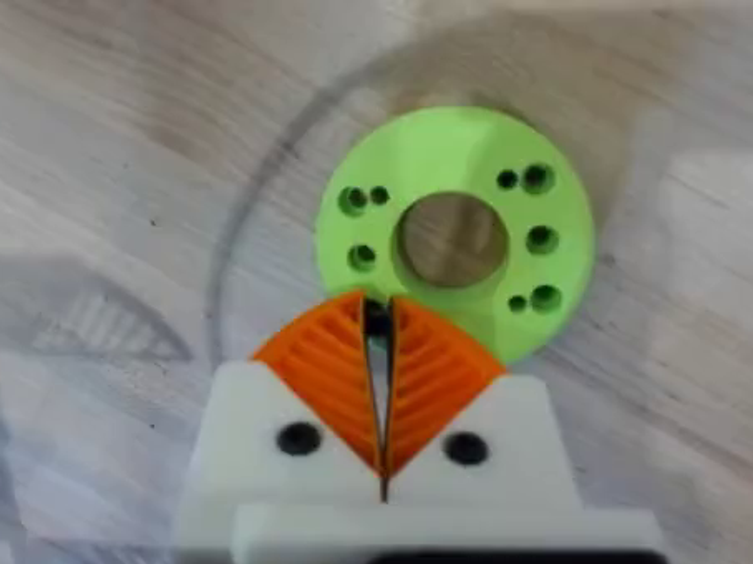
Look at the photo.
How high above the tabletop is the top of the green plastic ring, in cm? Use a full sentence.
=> The top of the green plastic ring is 5.2 cm above the tabletop.
